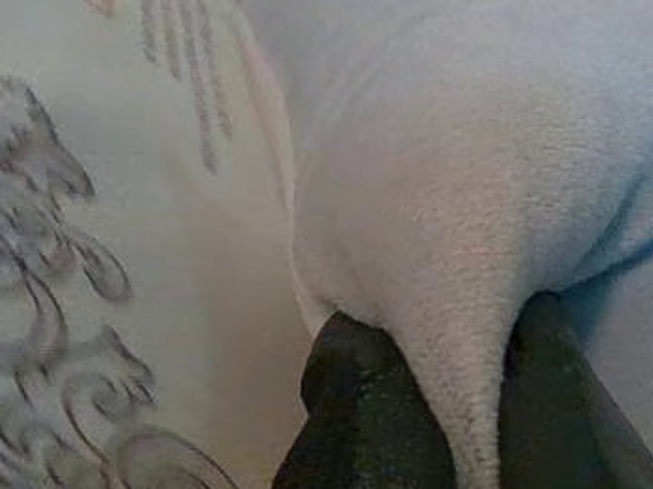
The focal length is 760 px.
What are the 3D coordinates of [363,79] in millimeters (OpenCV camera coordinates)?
(6, -25, 115)

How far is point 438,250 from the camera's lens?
0.07 metres

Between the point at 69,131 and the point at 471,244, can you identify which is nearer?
the point at 471,244

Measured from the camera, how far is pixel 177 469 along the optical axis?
0.586 feet

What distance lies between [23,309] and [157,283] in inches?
1.89

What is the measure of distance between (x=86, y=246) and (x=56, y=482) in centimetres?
7.8

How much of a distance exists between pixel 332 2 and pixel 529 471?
137mm

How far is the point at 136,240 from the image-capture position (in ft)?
0.77

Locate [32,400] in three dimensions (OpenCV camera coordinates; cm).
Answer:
(-6.2, 3.3, 16.6)

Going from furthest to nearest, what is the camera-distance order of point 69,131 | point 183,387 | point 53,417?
point 69,131 → point 183,387 → point 53,417

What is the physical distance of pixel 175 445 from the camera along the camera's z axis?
0.604 feet

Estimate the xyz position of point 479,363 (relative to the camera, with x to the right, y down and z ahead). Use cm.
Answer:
(1.4, 1.1, 6.6)

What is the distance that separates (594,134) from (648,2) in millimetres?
53

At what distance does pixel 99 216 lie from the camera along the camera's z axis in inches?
9.12

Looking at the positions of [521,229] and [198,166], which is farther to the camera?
[198,166]

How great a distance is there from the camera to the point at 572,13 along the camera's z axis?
0.387 feet

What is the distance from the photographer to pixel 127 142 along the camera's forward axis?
0.27 metres

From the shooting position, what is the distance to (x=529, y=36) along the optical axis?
4.20 inches

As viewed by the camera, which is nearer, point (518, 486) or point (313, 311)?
point (518, 486)

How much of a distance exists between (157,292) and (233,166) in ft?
0.34

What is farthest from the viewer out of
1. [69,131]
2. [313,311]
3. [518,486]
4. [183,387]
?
[69,131]

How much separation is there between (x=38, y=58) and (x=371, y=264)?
23.2 cm

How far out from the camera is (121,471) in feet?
0.55
